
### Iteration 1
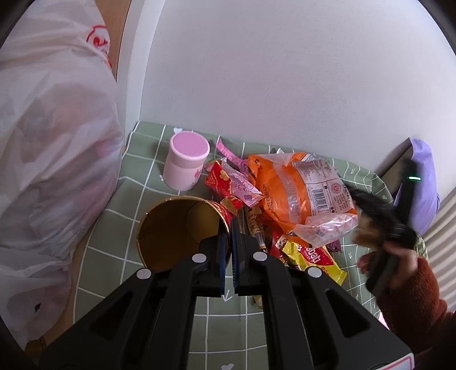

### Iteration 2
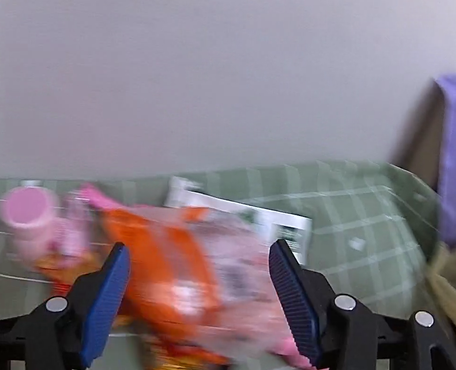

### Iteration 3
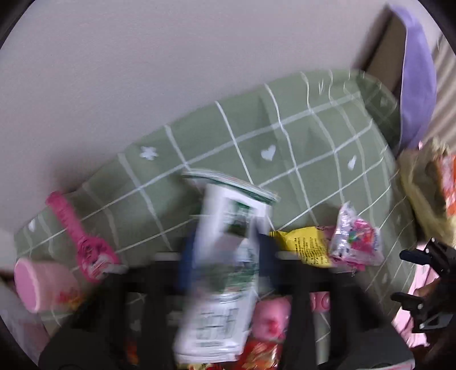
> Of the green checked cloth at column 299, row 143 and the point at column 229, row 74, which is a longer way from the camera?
That would be the green checked cloth at column 299, row 143.
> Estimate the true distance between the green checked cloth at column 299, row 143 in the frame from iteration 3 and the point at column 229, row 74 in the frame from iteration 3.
That's roughly 96 mm.
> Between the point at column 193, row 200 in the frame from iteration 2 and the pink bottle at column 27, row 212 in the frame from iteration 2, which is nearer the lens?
The pink bottle at column 27, row 212 in the frame from iteration 2 is in front.
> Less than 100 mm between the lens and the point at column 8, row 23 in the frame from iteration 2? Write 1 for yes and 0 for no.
0
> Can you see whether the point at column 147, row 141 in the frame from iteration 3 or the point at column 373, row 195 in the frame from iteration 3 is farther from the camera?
It would be the point at column 373, row 195 in the frame from iteration 3.
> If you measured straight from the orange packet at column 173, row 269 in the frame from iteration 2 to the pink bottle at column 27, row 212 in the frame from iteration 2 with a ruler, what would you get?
I'd say 130 mm.
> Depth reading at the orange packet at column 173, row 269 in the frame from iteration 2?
The depth is 199 mm.
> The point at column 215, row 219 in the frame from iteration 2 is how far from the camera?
Its depth is about 252 mm.
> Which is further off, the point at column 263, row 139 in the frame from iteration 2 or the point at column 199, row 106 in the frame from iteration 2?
Looks like the point at column 263, row 139 in the frame from iteration 2.
